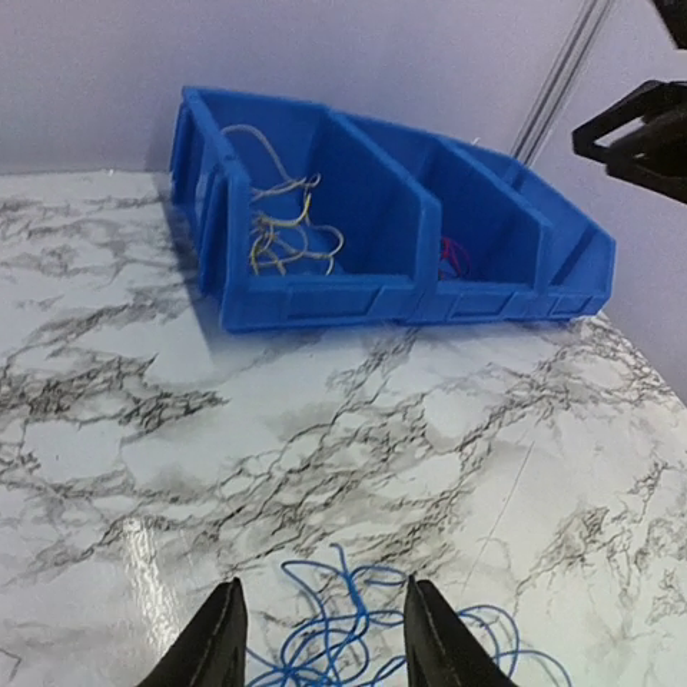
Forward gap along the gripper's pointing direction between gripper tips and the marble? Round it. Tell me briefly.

Close to 5 in.

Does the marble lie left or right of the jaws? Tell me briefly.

Looks like left.

